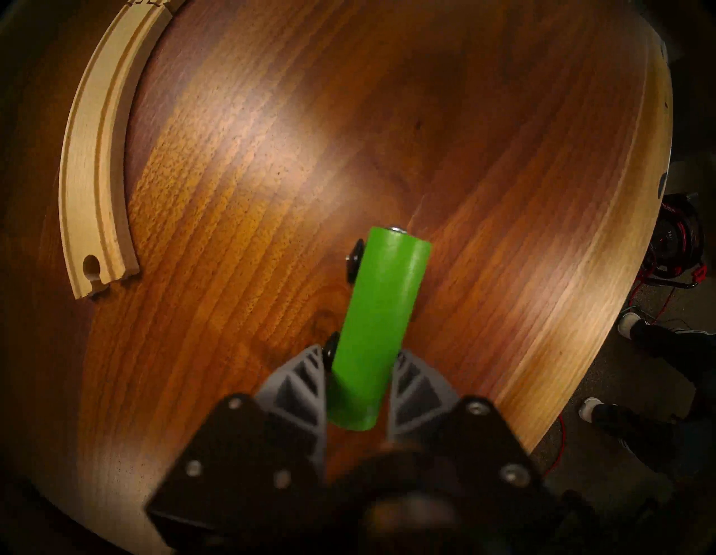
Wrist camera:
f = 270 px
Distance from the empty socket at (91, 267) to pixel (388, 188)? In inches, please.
5.9
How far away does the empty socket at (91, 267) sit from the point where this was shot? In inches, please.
4.4
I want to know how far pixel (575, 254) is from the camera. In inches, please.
5.0
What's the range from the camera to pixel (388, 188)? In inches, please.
4.8
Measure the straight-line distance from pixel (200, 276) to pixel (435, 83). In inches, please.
5.6
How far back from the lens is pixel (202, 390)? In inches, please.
5.1
